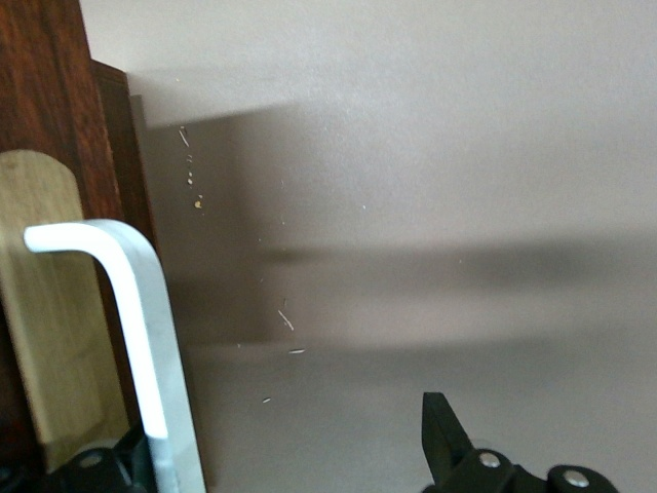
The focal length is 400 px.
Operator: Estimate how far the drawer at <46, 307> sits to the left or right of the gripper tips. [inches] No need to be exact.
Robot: left by 3 inches
